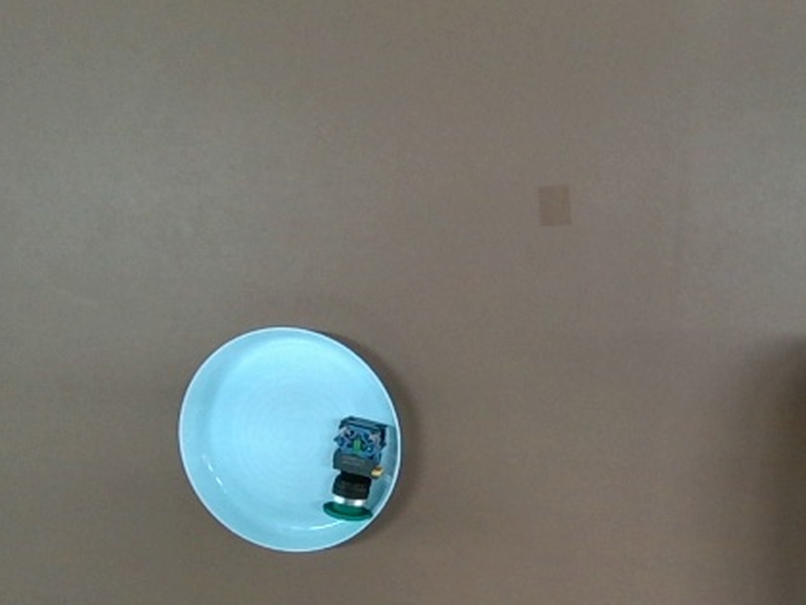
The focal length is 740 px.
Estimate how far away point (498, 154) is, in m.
0.556
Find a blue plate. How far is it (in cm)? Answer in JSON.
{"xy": [263, 408], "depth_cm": 60.1}
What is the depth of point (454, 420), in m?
0.592
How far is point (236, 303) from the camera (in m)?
0.594
